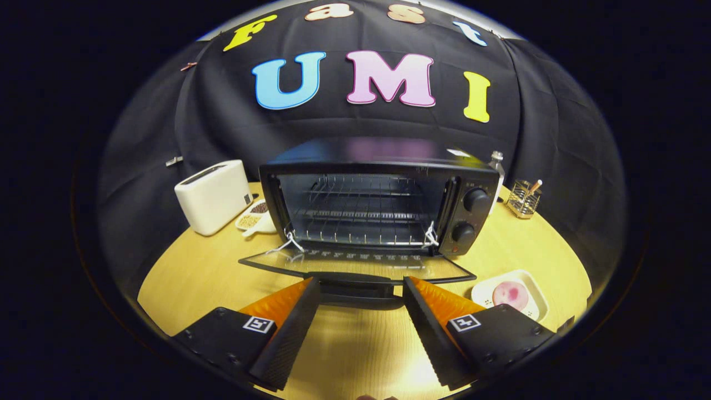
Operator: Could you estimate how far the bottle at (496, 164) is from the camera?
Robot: About 36cm.
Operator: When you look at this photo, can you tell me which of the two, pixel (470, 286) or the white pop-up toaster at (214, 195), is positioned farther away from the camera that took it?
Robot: The white pop-up toaster at (214, 195).
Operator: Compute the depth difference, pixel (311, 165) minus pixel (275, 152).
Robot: About -47cm.
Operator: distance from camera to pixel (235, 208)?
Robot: About 43cm.
